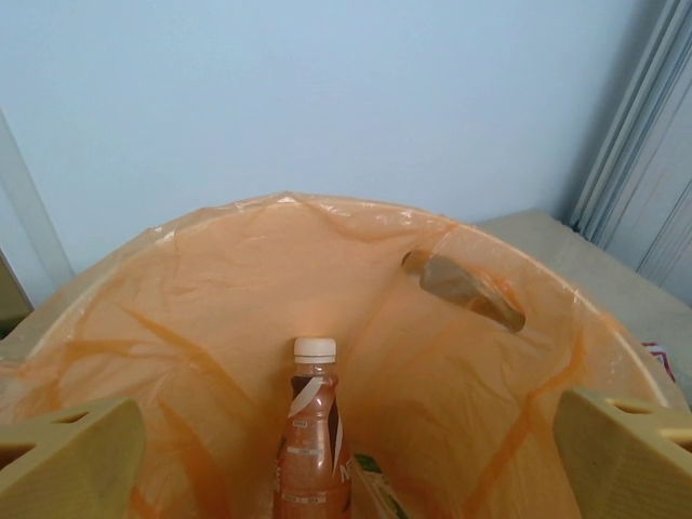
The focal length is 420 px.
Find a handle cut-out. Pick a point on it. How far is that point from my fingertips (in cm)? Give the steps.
Where the fingertips would meet: pixel (345, 410), depth ≈ 9.4 cm
Handle cut-out: pixel (465, 290), depth ≈ 26.6 cm
Ahead = object depth - fingertip depth = 26.6 - 9.4 = 17.2 cm
Right of the fingertips ≈ 7.7 cm
Down from the fingertips ≈ -1.3 cm
Total distance = sqrt(ahead^2 + right^2 + down^2) = sqrt(17.2^2 + 7.7^2 + (-1.3)^2) = 18.9 cm
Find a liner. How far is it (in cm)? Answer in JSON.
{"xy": [242, 400], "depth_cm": 34.2}
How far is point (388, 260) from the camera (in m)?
0.29
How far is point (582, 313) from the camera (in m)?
0.21
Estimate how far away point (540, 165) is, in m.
0.82
